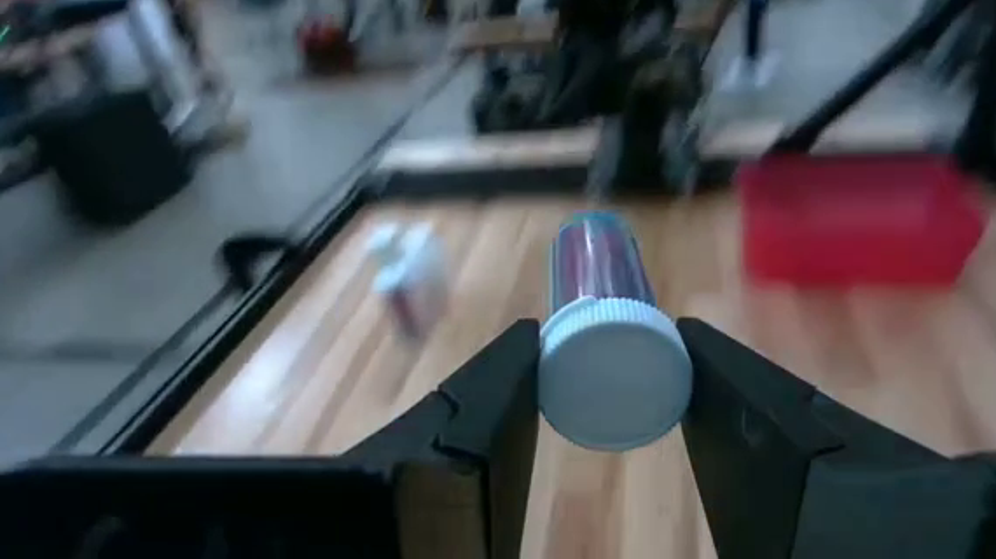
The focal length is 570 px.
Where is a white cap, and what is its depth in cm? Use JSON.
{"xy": [615, 364], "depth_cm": 9.1}
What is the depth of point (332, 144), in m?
3.531
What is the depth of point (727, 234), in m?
0.590
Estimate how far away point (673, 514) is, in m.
0.339
